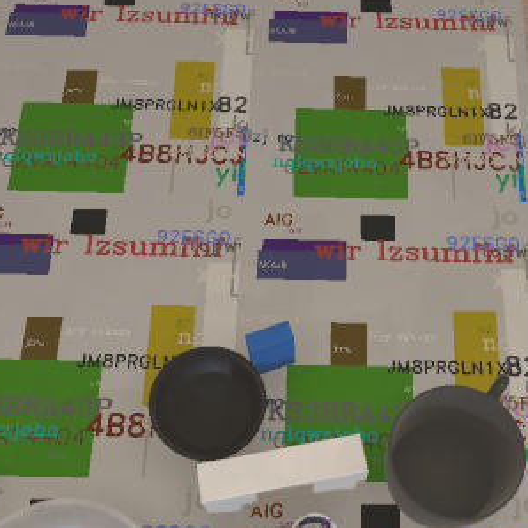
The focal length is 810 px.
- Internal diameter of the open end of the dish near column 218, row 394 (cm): 8.7 cm
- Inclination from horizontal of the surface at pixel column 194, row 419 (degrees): 0 deg
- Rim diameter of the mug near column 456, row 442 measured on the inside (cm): 9.4 cm
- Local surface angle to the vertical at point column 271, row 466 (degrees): 90 deg
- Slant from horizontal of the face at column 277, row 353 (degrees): 90 deg
